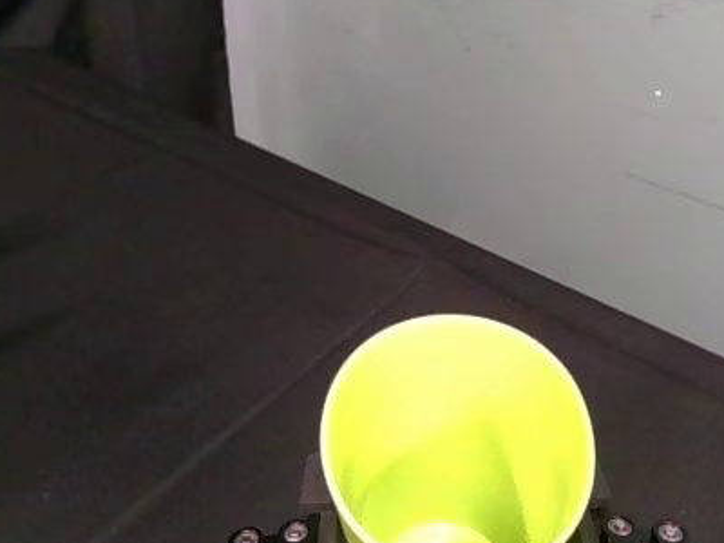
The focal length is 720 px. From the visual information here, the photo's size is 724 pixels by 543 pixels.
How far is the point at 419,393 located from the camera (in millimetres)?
177

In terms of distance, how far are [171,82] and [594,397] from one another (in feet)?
2.187

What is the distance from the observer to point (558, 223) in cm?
76.9

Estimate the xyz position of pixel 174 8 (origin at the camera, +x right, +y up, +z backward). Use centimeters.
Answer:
(-21.5, 30.5, -82.5)

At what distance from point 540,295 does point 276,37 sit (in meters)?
0.623

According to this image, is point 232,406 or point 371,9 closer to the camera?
point 232,406

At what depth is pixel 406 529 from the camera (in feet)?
0.662

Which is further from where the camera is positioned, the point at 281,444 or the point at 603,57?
the point at 603,57

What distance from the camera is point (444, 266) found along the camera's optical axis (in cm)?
48.9

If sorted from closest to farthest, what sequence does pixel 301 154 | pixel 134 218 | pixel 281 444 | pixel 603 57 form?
1. pixel 281 444
2. pixel 134 218
3. pixel 603 57
4. pixel 301 154

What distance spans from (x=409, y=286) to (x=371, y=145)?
0.473m

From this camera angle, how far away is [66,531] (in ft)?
1.096

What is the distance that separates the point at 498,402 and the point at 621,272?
618 millimetres

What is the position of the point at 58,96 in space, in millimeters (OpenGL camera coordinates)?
(-290, 168, -695)

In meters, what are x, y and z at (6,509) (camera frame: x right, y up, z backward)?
(-0.165, -0.111, -0.344)

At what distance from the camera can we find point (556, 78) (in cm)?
68.9

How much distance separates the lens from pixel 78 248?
503 mm

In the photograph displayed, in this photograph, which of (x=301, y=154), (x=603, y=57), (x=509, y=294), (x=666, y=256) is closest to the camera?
(x=509, y=294)

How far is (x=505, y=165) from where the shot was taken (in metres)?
0.781

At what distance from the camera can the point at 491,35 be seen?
71.7 cm

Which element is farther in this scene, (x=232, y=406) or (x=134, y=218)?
(x=134, y=218)

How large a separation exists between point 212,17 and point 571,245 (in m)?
0.487

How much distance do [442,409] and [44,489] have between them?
0.252 m
